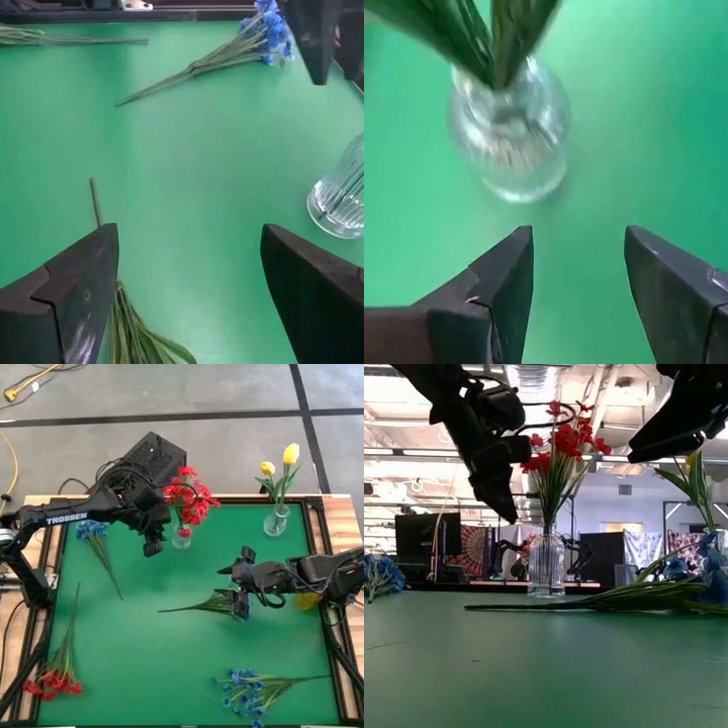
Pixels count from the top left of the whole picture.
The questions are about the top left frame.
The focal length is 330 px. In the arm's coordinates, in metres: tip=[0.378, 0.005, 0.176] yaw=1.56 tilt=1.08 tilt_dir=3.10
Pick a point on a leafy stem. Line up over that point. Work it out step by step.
Leafy stem: at (98, 206)
Where the gripper would land: (163, 363)
Offset right in the picture ≈ -0.063 m
Offset up in the picture ≈ 0.134 m
Picture right, in the arm's axes = (cos(yaw), sin(yaw)) = (cos(1.56), sin(1.56)) = (0.011, 1.000)
Picture up, in the arm's axes = (-sin(yaw), cos(yaw)) = (-1.000, 0.011)
Move = offset right × picture right + offset up × picture up = -0.063 × (0.011, 1.000) + 0.134 × (-1.000, 0.011) = (-0.135, -0.062) m
New position = tip + move = (0.378, 0.005) + (-0.135, -0.062) = (0.243, -0.057) m
Length of the move = √((-0.135)² + (-0.062)²) = 0.149 m
Lined up already (within 0.02 m)? 0.149 ≥ 0.02, so no
